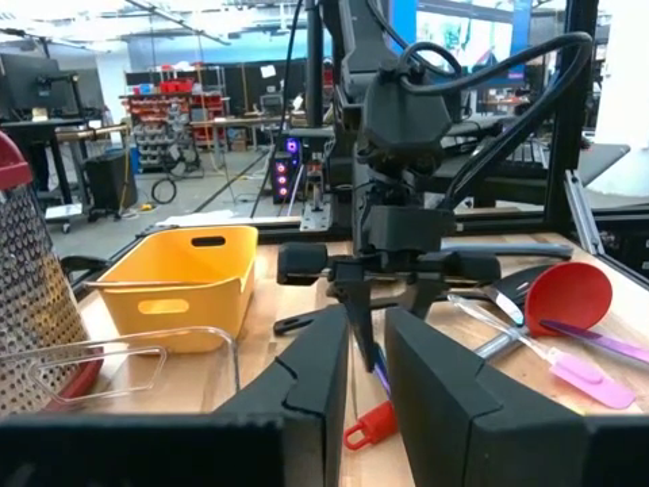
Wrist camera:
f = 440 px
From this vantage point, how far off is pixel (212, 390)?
35.2 cm
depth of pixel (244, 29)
416.3 cm
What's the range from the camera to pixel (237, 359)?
36.8 cm
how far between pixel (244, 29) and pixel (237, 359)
440.9 cm
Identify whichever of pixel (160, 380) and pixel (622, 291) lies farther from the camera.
pixel (622, 291)
